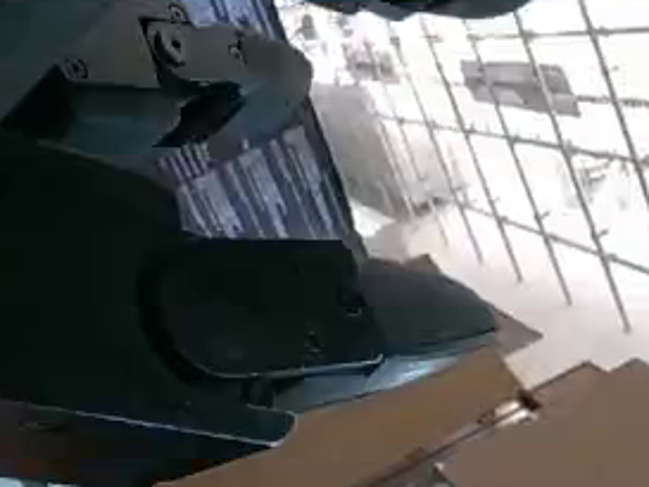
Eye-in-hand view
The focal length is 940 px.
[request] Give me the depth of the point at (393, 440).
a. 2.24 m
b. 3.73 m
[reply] b.
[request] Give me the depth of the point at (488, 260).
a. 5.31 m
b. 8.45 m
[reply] a.
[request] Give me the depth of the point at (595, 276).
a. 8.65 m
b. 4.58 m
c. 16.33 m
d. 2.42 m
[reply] b.
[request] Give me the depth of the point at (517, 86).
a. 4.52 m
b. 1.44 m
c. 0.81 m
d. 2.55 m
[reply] a.
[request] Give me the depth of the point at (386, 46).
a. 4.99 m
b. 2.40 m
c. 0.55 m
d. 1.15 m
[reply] a.
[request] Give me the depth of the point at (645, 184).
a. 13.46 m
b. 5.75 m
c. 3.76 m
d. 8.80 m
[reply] c.
